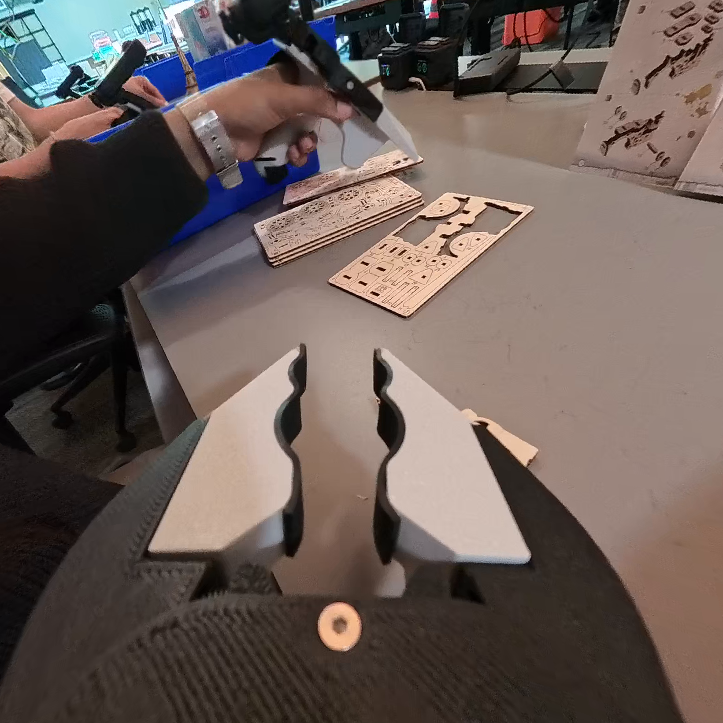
What's the distance from my viewpoint to the spot at pixel x=576, y=364?
a. 0.205 metres
b. 0.145 metres
c. 0.291 metres
a

Which one is farther, camera-wise: the spot at pixel x=244, y=325 or the spot at pixel x=272, y=224?
a. the spot at pixel x=244, y=325
b. the spot at pixel x=272, y=224
b

Ranking the spot at pixel x=11, y=253 and the spot at pixel x=113, y=21 by distance from the camera, which comes out farther?
a. the spot at pixel x=113, y=21
b. the spot at pixel x=11, y=253
a

